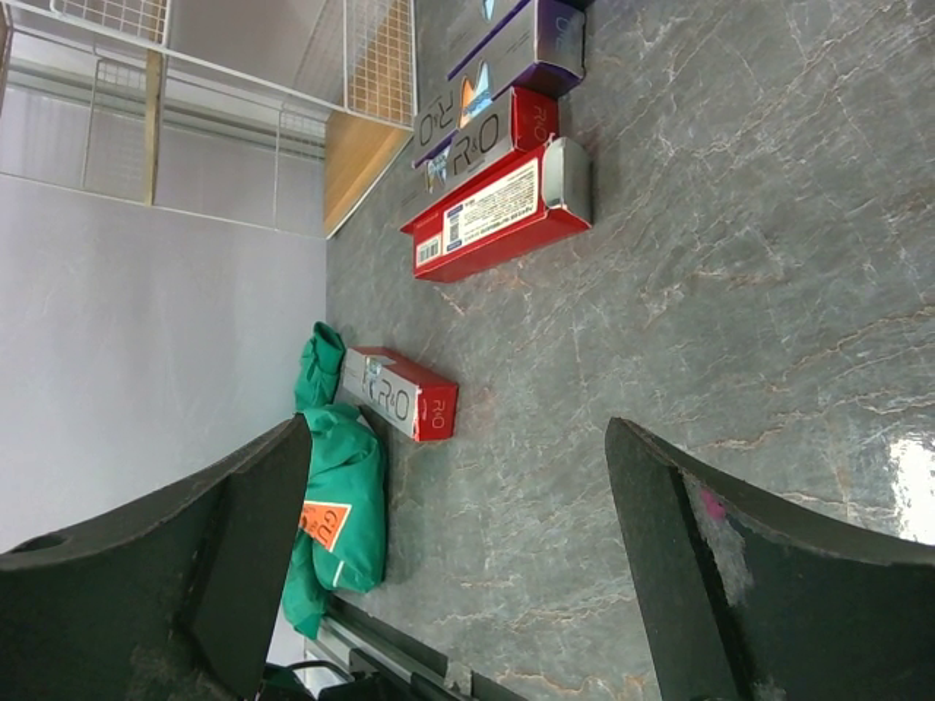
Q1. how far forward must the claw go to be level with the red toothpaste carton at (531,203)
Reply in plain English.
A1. In the pointing direction, the distance still to close between the jaws and the red toothpaste carton at (531,203) is 8.8 in.

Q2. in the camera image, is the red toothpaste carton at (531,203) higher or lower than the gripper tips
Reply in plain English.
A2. The red toothpaste carton at (531,203) is higher in the camera image.

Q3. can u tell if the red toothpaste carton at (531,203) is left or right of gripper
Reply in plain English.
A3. To grasp the red toothpaste carton at (531,203), the jaws have to slide right.

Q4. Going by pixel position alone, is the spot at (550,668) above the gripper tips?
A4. No.

